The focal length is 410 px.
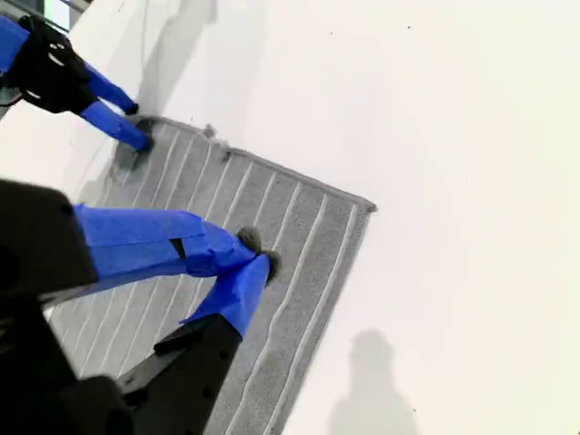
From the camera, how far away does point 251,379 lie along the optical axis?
256 millimetres

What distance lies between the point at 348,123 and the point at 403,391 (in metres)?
0.160

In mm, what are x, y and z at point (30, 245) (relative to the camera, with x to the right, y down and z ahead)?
(-41, 4, 64)

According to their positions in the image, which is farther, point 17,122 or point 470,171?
point 17,122

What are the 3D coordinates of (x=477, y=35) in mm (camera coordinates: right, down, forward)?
(100, -98, 224)

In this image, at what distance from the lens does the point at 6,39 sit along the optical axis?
0.305 m

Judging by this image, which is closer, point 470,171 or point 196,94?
point 470,171

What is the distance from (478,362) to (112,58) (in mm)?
512

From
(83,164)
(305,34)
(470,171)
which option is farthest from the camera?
(83,164)

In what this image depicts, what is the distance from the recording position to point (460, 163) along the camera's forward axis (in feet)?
0.700

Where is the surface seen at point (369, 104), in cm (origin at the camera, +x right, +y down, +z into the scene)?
(4.8, -7.1, 25.8)

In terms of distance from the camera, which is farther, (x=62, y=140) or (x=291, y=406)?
(x=62, y=140)

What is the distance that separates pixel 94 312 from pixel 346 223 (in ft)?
0.828

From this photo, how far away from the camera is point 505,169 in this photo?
0.654ft

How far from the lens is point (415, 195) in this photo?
0.735 ft

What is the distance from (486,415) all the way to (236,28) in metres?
0.344

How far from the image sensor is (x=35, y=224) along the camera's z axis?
0.066 meters

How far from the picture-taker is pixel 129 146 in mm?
414

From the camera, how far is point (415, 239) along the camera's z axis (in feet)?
0.716

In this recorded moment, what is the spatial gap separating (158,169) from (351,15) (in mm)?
208

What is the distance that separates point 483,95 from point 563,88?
3.5 centimetres

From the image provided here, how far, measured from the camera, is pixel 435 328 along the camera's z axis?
0.662 feet

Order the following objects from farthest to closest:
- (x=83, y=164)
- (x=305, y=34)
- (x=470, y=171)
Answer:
(x=83, y=164) → (x=305, y=34) → (x=470, y=171)
